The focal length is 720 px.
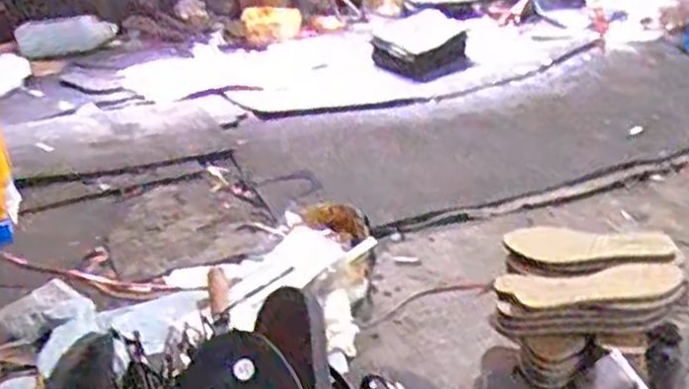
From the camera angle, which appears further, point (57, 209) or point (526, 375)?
point (57, 209)

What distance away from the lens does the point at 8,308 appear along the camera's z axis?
1177 mm

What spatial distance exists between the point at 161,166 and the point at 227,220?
27.2cm

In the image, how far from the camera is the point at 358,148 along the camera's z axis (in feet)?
5.558

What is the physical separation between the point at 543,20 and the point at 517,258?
57.69 inches

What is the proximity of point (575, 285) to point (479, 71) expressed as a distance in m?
1.147

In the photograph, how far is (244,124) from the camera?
1.717 metres

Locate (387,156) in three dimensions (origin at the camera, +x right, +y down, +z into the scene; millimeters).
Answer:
(101, -89, 1708)

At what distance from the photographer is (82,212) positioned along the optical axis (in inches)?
56.22

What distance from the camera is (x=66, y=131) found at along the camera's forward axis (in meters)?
1.675

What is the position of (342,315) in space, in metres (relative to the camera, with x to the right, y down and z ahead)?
(-0.004, 0.187, 1.122)

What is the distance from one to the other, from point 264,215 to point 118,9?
1.087 m

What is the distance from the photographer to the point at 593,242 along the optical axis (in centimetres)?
110.5

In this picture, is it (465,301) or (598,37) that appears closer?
(465,301)

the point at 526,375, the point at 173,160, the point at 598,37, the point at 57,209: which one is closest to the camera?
the point at 526,375

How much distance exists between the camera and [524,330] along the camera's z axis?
3.408 ft

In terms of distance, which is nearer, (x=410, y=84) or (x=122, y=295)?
(x=122, y=295)

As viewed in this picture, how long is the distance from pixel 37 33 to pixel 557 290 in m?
1.691

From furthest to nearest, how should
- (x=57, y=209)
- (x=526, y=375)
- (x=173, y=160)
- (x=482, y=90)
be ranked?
(x=482, y=90)
(x=173, y=160)
(x=57, y=209)
(x=526, y=375)

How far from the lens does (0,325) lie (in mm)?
1139

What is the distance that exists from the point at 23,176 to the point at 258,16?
1.027 m

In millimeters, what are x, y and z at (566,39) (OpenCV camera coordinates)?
(684, -477, 2249)

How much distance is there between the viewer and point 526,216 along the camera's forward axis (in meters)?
1.432
